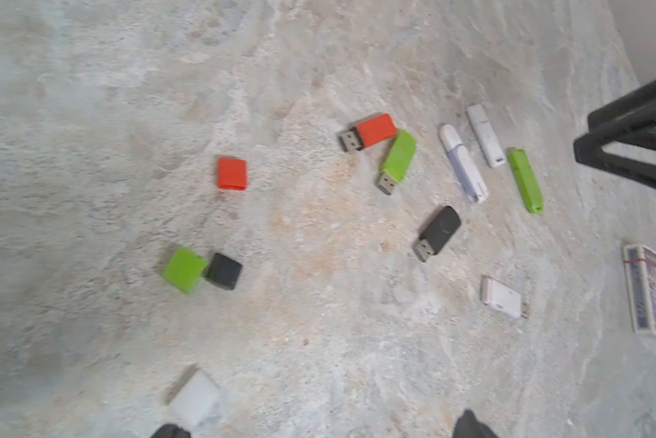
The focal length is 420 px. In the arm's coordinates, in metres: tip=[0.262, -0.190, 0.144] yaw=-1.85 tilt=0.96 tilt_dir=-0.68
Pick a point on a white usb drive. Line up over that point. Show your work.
White usb drive: pixel (495, 154)
Where the gripper would land: (196, 408)
Error right in the image: about 0.240 m
Error up in the image: about 0.185 m
Image right, in the arm's axes = (cos(yaw), sin(yaw)) = (cos(-1.85), sin(-1.85)) = (-0.276, -0.961)
Image up, in the arm's axes = (-sin(yaw), cos(yaw)) = (0.961, -0.276)
Move = error right * image right + error up * image up = 0.240 * (-0.276, -0.961) + 0.185 * (0.961, -0.276) = (0.112, -0.282) m
Goal = tip + move = (0.262, -0.190) + (0.112, -0.282) = (0.374, -0.472) m
Distance to move = sqrt(0.112^2 + (-0.282)^2) = 0.303 m
Already lined up (within 0.02 m)? 0.303 >= 0.02, so no
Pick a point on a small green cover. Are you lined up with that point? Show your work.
Small green cover: pixel (183, 271)
Where the gripper would land: (196, 408)
Error right in the image: about -0.014 m
Error up in the image: about 0.059 m
Image right, in the arm's axes = (cos(yaw), sin(yaw)) = (cos(-1.85), sin(-1.85)) = (-0.276, -0.961)
Image up, in the arm's axes = (-sin(yaw), cos(yaw)) = (0.961, -0.276)
Move = error right * image right + error up * image up = -0.014 * (-0.276, -0.961) + 0.059 * (0.961, -0.276) = (0.061, -0.003) m
Goal = tip + move = (0.262, -0.190) + (0.061, -0.003) = (0.323, -0.193) m
Distance to move = sqrt(0.061^2 + (-0.003)^2) = 0.061 m
Lined up (within 0.02 m)? 0.061 >= 0.02, so no
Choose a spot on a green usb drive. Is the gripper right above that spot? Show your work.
Green usb drive: pixel (395, 167)
Where the gripper would land: (196, 408)
Error right in the image: about 0.127 m
Error up in the image: about 0.147 m
Image right, in the arm's axes = (cos(yaw), sin(yaw)) = (cos(-1.85), sin(-1.85)) = (-0.276, -0.961)
Image up, in the arm's axes = (-sin(yaw), cos(yaw)) = (0.961, -0.276)
Move = error right * image right + error up * image up = 0.127 * (-0.276, -0.961) + 0.147 * (0.961, -0.276) = (0.106, -0.163) m
Goal = tip + move = (0.262, -0.190) + (0.106, -0.163) = (0.368, -0.353) m
Distance to move = sqrt(0.106^2 + (-0.163)^2) = 0.194 m
Lined up (within 0.02 m)? 0.194 >= 0.02, so no
